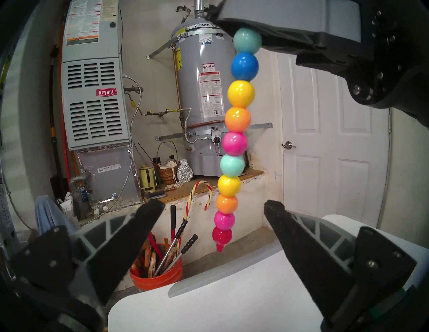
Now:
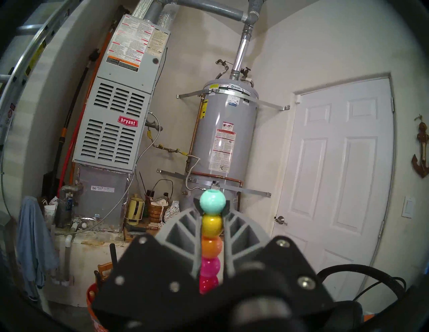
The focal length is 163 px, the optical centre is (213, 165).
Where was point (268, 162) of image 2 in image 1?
[261, 92]
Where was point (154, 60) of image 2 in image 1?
[111, 24]
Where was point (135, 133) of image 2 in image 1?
[117, 101]
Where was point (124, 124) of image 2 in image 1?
[103, 96]
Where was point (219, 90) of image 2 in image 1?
[188, 33]
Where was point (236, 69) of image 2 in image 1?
[199, 8]
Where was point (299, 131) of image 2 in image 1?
hidden
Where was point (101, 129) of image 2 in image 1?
[84, 109]
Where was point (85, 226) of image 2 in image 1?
[106, 208]
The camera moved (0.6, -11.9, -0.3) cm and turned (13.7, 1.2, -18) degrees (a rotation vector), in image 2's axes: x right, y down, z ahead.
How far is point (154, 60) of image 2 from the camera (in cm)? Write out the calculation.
In image 1: (111, 24)
Lens distortion: too large to triangulate
Depth by eye ~ 98.1 cm
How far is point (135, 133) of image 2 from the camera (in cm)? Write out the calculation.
In image 1: (117, 101)
Lens distortion: too large to triangulate
Depth by eye ~ 97.1 cm
